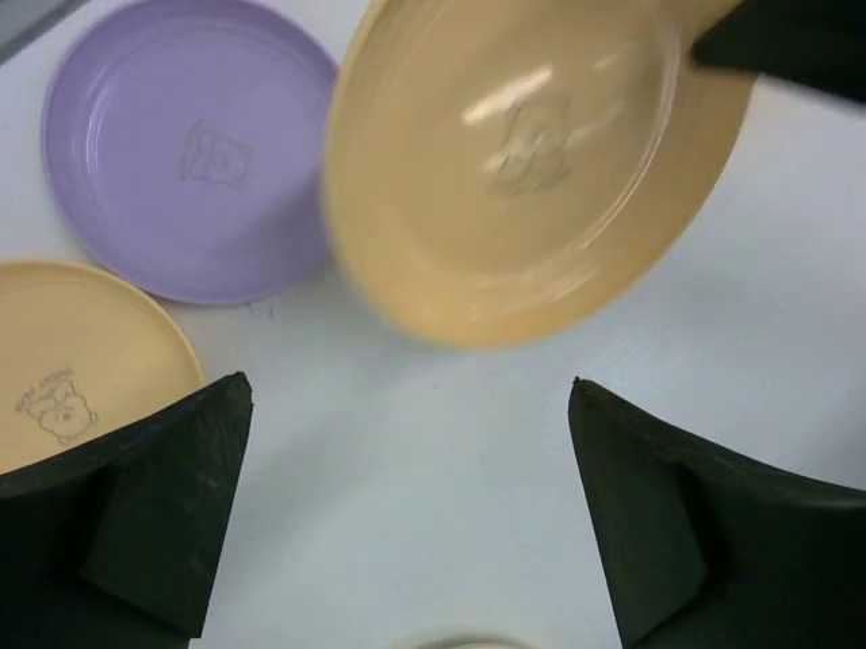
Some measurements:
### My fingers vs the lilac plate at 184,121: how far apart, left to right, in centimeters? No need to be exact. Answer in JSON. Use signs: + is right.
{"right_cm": -16}

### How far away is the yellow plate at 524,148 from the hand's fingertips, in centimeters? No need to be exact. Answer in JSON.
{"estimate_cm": 13}

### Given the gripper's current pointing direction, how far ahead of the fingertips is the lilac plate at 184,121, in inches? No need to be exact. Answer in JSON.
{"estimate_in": 10}

